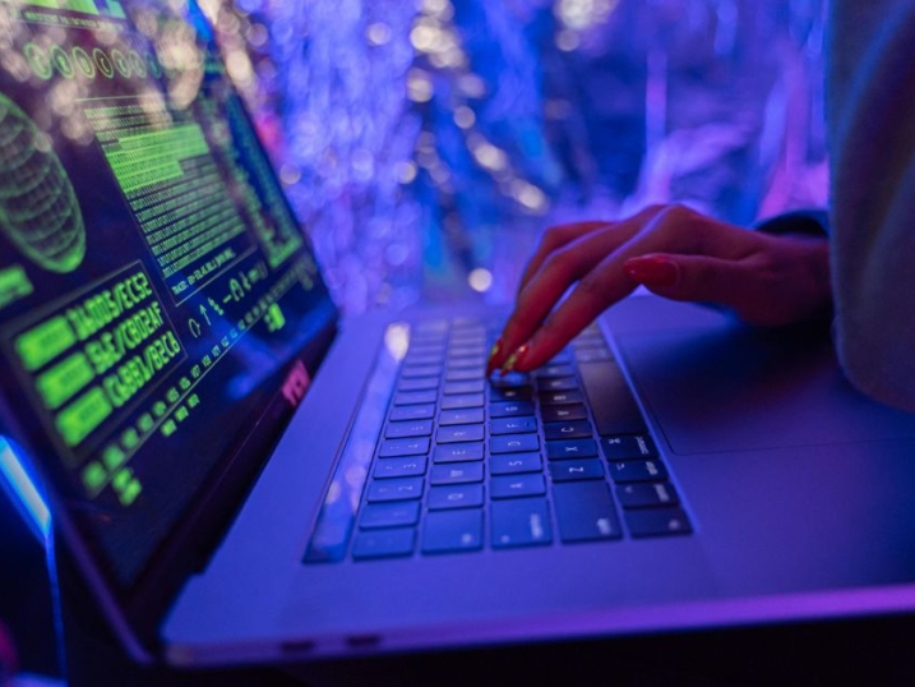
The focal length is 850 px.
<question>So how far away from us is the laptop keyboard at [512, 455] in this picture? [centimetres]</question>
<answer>29.1</answer>
